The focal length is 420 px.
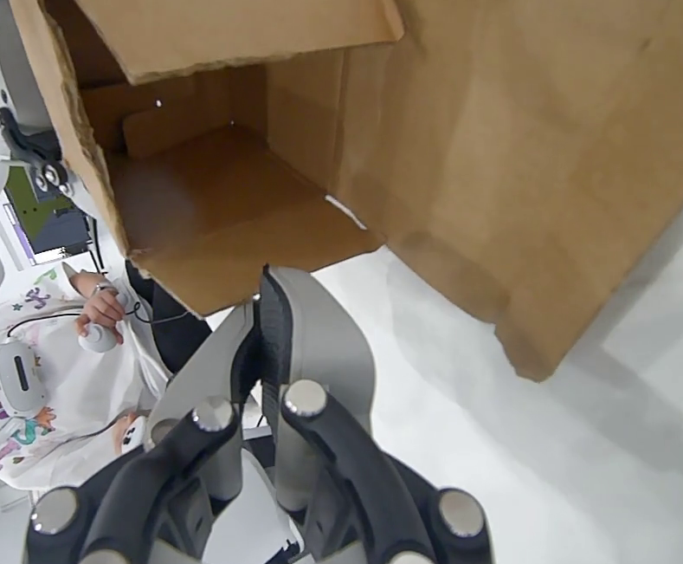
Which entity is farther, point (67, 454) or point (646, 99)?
point (67, 454)

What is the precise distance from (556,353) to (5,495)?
562.9 cm

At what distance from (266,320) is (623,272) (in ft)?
0.265

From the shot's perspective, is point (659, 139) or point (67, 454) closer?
point (659, 139)

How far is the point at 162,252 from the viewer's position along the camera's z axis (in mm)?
138

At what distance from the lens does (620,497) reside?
107mm

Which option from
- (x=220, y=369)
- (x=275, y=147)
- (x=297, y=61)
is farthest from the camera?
(x=275, y=147)

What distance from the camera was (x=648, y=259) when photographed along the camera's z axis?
0.084m

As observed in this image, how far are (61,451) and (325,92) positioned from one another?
0.915 meters

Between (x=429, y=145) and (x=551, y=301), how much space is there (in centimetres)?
5.1

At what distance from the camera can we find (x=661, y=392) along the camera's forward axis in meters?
0.090

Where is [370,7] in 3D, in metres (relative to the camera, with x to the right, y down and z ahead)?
(0.007, -0.070, 0.105)

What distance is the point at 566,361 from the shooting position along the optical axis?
10.6cm

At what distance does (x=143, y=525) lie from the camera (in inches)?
2.37

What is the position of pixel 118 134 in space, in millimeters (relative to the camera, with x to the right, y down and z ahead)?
(-93, -63, 162)

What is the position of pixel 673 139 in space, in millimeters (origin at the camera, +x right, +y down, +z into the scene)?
(56, -24, 74)

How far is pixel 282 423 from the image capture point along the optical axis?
0.273 feet

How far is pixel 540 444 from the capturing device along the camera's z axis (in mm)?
123

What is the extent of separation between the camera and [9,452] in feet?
2.302

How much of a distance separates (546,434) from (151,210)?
15.0cm

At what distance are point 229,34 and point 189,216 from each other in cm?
7.9

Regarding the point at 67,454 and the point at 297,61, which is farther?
the point at 67,454

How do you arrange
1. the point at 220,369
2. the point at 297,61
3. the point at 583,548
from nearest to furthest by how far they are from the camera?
1. the point at 220,369
2. the point at 583,548
3. the point at 297,61
